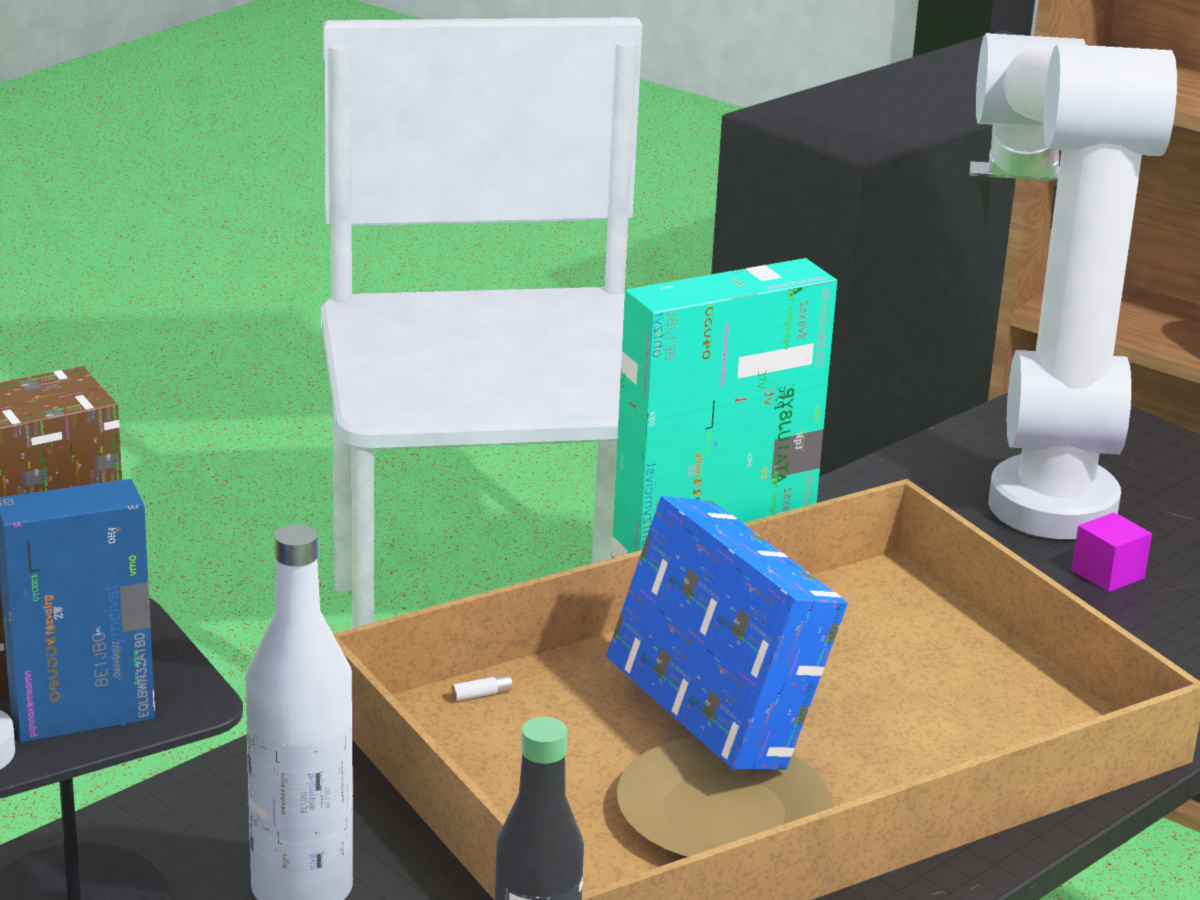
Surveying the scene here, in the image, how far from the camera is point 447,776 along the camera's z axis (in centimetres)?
189.0

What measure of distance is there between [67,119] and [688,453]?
3.40 metres

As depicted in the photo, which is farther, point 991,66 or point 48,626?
point 991,66

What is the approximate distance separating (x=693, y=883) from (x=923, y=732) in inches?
13.97

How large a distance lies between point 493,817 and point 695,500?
14.81 inches

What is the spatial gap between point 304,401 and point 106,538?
252.6cm

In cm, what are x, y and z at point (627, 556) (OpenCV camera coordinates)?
(2.4, 9.3, 217.8)

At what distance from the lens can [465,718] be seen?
2071mm

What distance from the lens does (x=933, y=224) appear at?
3.89 metres

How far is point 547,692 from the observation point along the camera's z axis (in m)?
2.11

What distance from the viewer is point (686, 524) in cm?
203.6

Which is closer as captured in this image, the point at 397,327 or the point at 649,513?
the point at 649,513

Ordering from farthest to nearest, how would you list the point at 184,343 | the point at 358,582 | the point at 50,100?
1. the point at 50,100
2. the point at 184,343
3. the point at 358,582

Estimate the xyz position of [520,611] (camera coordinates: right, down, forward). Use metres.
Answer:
(-0.068, 0.139, 2.135)

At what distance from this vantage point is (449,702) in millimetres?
2092

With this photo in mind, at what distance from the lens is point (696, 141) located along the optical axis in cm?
533.0

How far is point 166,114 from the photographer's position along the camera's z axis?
5.34m
